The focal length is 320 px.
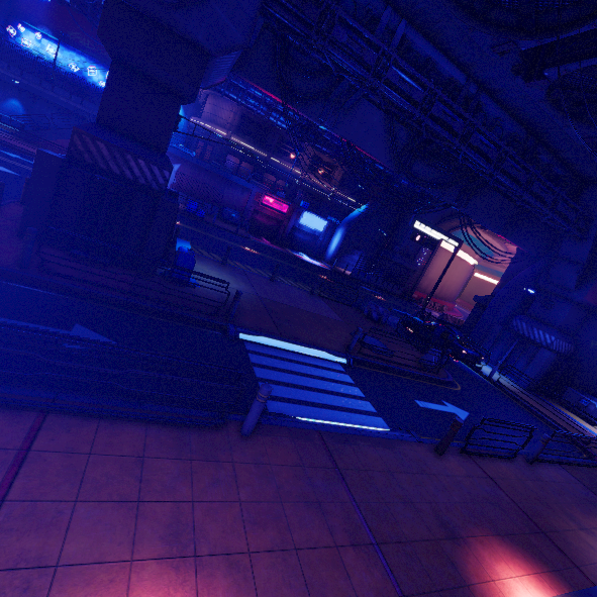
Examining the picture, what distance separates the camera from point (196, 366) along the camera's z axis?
17.5 feet

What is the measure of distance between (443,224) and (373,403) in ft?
111

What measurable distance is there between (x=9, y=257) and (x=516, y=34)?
15.9 meters

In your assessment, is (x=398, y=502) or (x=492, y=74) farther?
(x=492, y=74)

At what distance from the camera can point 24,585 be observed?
10.0ft

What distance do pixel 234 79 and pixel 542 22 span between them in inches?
890

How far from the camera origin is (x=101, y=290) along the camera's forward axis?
888cm

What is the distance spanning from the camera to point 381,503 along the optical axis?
6.04 meters

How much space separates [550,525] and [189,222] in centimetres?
2562

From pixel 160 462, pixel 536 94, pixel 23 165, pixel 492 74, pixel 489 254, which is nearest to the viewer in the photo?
pixel 160 462

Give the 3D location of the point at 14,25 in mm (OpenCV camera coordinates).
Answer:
(-29643, -28482, 33017)

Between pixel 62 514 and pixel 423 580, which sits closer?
pixel 62 514

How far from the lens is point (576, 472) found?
11.5 m

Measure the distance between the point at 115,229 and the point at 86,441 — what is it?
793 centimetres

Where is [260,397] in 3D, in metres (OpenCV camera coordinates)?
(-0.70, 1.80, 5.90)

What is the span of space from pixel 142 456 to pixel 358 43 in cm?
1397

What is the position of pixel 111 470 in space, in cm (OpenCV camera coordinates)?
(-254, 233, 442)

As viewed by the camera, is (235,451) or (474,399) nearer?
(235,451)

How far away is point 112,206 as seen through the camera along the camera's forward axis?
405 inches

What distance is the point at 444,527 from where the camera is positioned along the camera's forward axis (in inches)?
243

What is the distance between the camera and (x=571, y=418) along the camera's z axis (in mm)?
18481

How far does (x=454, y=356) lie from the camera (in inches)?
711

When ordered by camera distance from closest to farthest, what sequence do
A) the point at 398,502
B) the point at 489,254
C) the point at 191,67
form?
the point at 398,502, the point at 191,67, the point at 489,254
